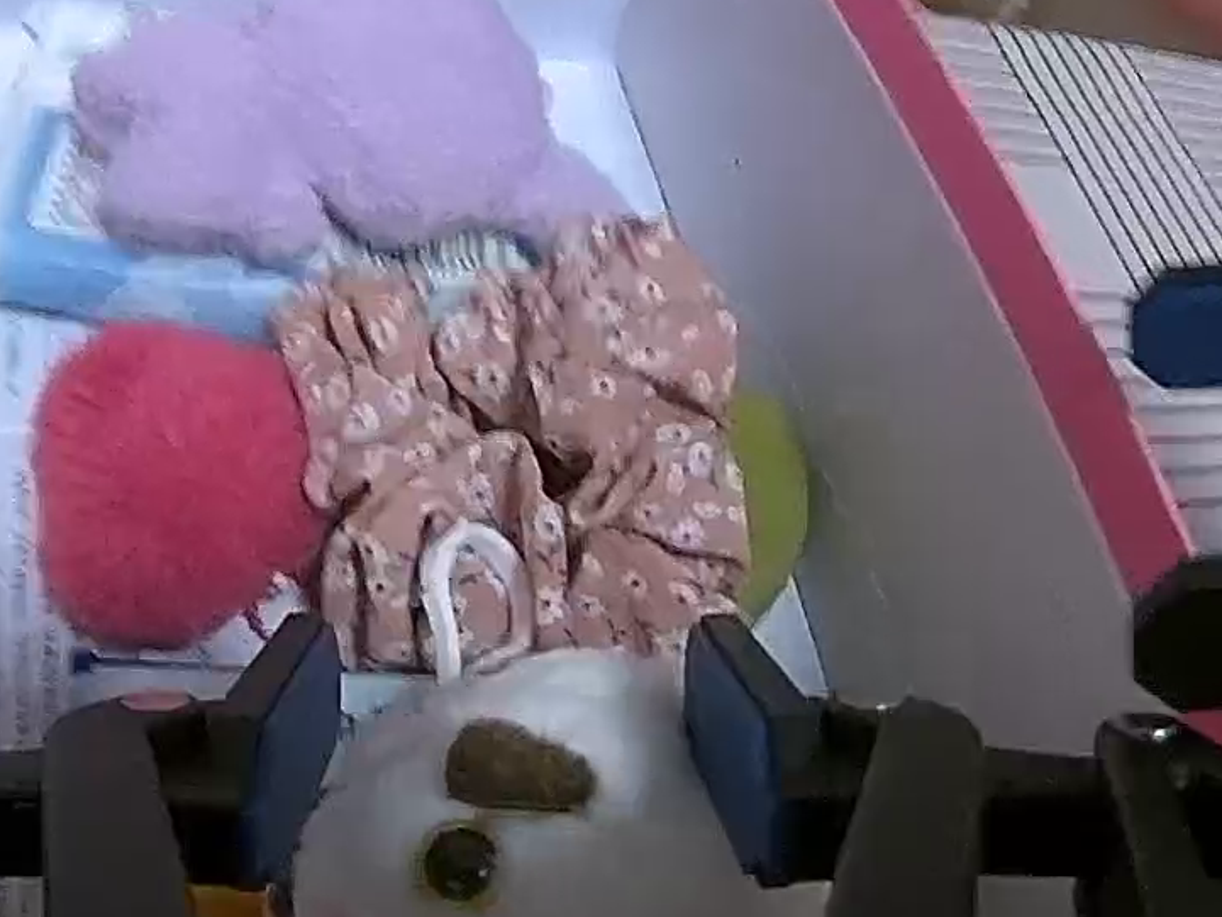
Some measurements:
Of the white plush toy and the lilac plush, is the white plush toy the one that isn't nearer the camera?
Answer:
no
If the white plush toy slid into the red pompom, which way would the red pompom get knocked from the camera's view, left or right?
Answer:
left
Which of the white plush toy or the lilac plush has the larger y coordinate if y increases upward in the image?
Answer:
the lilac plush
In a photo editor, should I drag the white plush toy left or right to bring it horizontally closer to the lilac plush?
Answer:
left
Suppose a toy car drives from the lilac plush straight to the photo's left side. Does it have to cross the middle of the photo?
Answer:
no
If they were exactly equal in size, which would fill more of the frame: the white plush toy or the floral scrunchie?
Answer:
the white plush toy
